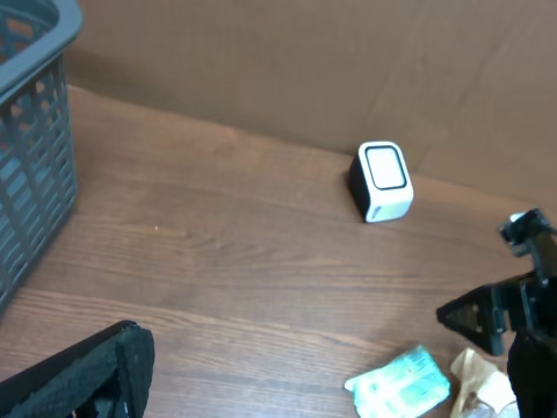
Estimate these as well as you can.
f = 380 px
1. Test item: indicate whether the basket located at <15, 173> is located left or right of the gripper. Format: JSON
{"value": "left"}
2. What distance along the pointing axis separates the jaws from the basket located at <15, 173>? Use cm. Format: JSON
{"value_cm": 25.5}
